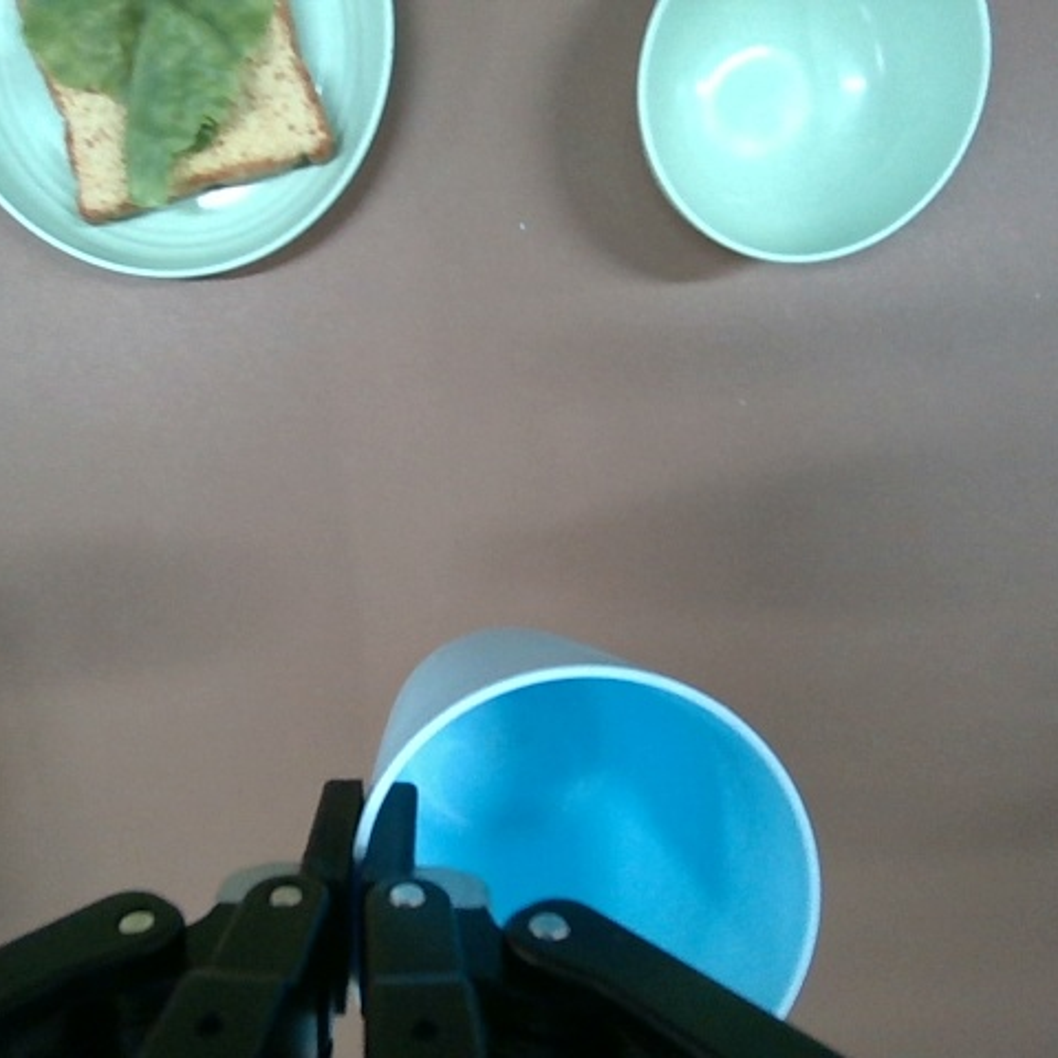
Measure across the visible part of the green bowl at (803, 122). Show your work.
Actual span ≈ 12.9 cm
Edge pixels: (642, 131), (973, 131)
Span in the image = 973 - 642 = 331 px
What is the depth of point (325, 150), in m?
0.368
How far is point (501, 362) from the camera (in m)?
0.410
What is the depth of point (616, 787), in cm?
20.6
